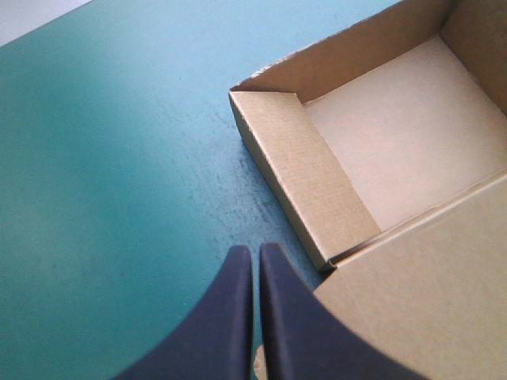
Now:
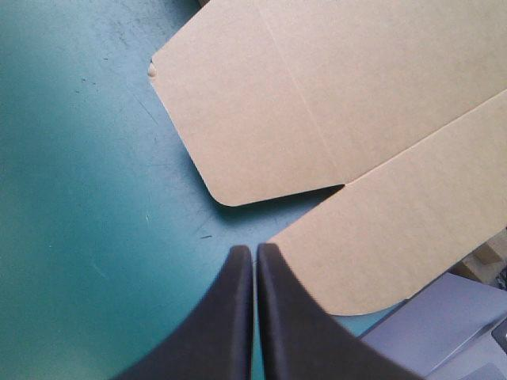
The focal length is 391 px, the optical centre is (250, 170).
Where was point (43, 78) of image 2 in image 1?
[151, 297]
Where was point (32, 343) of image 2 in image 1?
out of view
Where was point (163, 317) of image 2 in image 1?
out of view
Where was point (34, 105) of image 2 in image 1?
[144, 327]
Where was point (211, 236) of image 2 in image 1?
out of view
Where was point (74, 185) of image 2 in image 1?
out of view
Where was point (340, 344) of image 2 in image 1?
on the gripper
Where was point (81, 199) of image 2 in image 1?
out of view
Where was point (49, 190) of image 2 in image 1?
out of view
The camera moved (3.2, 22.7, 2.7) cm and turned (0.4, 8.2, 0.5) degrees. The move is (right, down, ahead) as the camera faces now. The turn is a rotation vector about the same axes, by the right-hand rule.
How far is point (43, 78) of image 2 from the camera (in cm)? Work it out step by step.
In image 1: (151, 297)
Lens distortion: small
Without the rotation = (151, 297) rotated by (-0.4, -8.2, -0.5) degrees = (90, 307)
Parallax in y = 307 - 78 = 229 px
Pixels from centre = 307 - 170 = 137 px
Depth = (focal length * move down - pixels from centre * move ahead) / parallax = (391 * 22.7 - 137 * 2.7) / 229 = (8875.7 - 369.9) / 229 = 8505.8 / 229 = 37.1 cm
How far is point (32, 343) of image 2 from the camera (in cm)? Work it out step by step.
In image 1: out of view, so can't triangulate
Estimated depth ~ 29.4 cm
